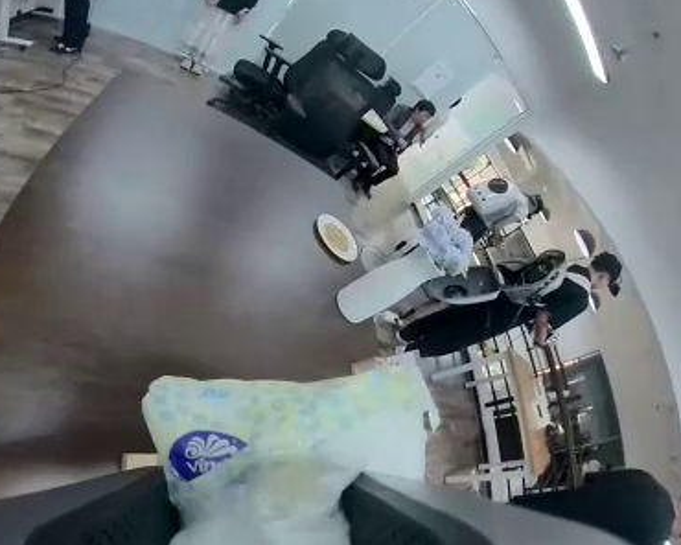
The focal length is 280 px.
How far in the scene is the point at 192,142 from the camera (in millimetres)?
599

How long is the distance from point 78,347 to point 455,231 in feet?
2.084

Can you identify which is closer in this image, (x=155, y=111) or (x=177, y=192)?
(x=177, y=192)

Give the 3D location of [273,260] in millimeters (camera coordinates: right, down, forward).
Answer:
(-139, -28, 581)

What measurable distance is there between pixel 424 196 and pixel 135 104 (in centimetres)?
462.7

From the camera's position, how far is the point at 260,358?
433mm

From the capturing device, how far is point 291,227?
2.282ft

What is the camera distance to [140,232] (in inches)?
15.14

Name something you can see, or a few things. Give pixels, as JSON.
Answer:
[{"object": "round blue logo", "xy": [208, 453]}]

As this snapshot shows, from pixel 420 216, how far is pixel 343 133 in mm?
3220

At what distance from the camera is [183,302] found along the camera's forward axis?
380 millimetres

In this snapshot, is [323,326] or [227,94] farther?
[227,94]

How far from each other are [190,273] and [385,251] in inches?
113.49

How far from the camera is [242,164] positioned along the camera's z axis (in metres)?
0.689

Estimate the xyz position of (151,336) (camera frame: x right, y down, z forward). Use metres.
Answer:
(-0.257, 0.079, 0.317)

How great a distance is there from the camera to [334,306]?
0.655 meters

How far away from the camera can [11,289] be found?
0.198m

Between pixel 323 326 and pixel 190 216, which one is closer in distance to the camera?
pixel 190 216
